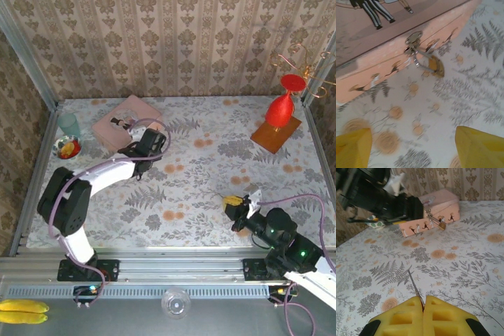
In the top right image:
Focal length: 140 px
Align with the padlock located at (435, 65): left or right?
right
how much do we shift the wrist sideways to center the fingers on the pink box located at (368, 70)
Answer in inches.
left: 1.9
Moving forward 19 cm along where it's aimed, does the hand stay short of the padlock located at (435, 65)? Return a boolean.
False
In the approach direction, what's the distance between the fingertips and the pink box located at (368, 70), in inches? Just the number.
2.6
